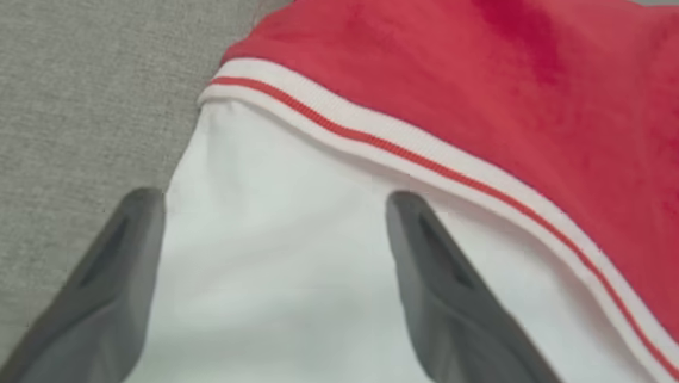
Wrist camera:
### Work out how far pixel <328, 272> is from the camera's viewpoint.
143 mm

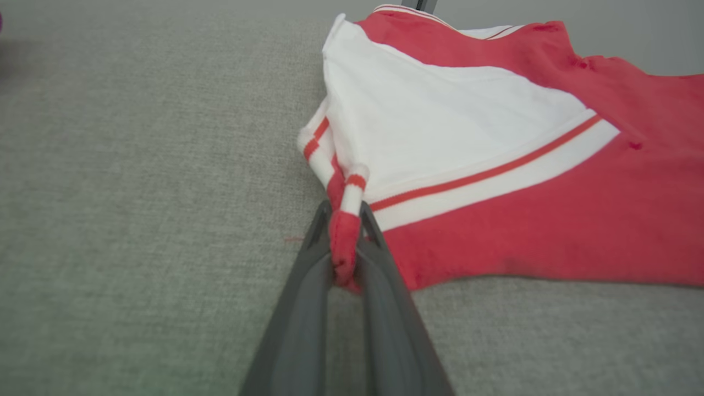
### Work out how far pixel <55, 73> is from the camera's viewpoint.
135 mm

